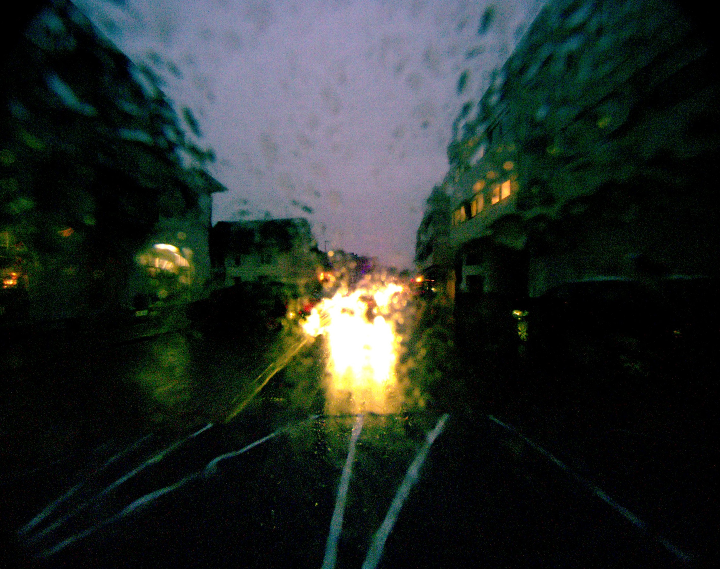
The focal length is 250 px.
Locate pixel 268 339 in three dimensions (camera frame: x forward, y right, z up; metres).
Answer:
(8.12, -2.99, -1.66)

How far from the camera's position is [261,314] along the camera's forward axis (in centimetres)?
830

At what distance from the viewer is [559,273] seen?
31.2 feet

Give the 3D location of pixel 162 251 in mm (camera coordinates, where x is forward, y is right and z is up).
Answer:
(10928, -8615, 1525)

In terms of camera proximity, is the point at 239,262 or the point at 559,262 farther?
the point at 239,262

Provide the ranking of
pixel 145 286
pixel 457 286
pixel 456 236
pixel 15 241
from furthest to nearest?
pixel 457 286 → pixel 456 236 → pixel 145 286 → pixel 15 241

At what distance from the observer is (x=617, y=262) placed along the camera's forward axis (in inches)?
288

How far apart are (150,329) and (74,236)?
3.43 meters

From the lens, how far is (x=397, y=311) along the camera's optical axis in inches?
659

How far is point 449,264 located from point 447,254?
0.88m

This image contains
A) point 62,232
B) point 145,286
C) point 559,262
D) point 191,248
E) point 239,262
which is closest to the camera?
point 62,232

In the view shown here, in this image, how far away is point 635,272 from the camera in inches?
270

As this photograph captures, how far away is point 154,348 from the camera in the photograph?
6606mm

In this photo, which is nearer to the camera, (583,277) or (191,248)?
(583,277)

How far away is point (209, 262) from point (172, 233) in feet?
10.2

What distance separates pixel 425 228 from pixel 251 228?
74.0 feet

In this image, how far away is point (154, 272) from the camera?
452 inches

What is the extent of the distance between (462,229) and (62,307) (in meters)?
18.0

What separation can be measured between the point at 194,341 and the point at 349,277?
150ft

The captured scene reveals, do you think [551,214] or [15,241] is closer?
[15,241]

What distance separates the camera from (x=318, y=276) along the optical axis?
1538 inches

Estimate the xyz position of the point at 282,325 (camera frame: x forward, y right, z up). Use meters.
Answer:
(8.48, -2.64, -1.27)

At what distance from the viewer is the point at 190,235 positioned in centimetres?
1285
